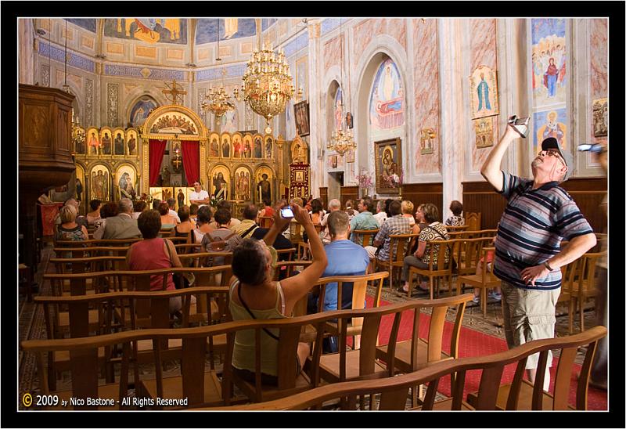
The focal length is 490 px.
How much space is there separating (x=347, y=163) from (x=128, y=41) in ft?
44.8

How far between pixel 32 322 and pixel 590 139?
9.56 metres

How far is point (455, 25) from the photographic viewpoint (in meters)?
12.8

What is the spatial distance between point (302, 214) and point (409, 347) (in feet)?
4.03

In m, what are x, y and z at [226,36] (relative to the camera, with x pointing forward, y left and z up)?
(25.31, 4.45, 9.16)

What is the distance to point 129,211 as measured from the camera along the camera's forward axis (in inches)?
269

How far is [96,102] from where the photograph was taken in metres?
23.0

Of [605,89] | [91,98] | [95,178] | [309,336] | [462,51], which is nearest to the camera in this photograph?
[309,336]

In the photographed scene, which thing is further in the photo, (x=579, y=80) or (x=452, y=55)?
(x=452, y=55)

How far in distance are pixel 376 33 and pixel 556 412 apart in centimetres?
1619

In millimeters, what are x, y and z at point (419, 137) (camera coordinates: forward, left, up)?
(14570, -3142, 2284)

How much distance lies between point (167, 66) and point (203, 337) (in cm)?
2544

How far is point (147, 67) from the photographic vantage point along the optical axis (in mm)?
24734

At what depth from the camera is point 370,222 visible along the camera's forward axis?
845 cm

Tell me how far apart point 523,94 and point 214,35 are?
1873 centimetres

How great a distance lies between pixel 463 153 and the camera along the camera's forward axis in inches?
507

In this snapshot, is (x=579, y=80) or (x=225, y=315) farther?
(x=579, y=80)

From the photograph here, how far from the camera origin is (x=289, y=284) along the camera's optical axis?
2570 mm

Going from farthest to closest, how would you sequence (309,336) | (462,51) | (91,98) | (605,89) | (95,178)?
(91,98) > (95,178) > (462,51) > (605,89) > (309,336)

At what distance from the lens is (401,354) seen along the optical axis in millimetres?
3176

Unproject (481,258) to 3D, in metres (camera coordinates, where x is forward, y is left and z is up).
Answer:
(6.50, -2.23, -0.58)

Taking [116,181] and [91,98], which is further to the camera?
[91,98]

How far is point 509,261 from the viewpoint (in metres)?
3.05
